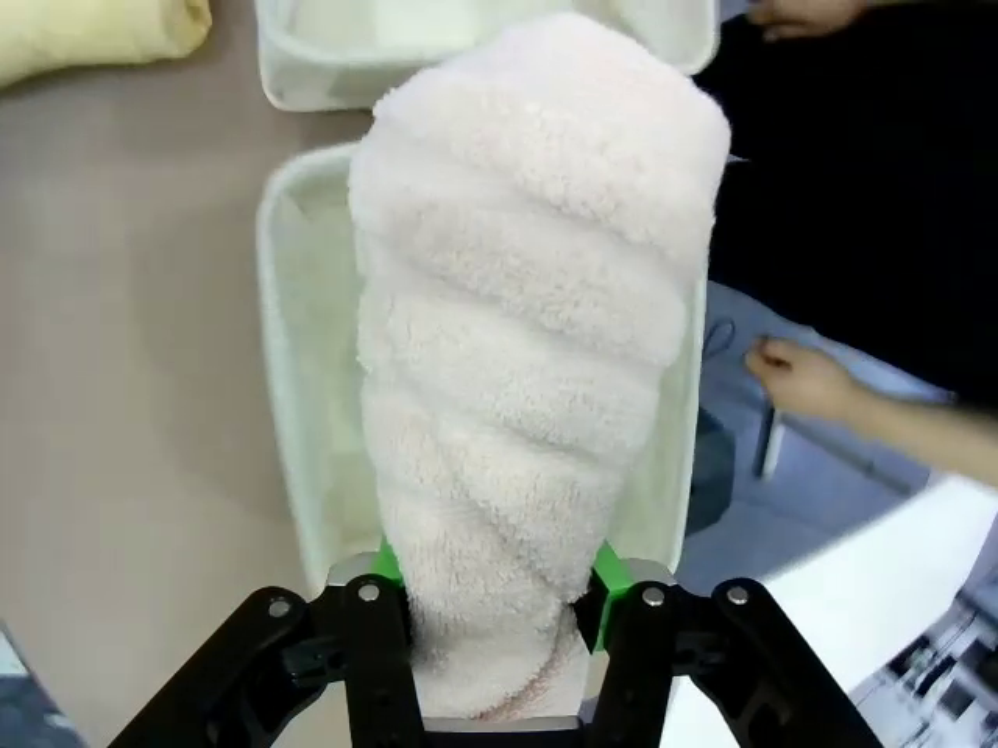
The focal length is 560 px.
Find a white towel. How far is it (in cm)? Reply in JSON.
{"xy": [535, 179], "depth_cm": 8.6}
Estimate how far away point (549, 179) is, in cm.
8.5
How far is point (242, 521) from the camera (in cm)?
36.4
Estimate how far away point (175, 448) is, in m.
0.33
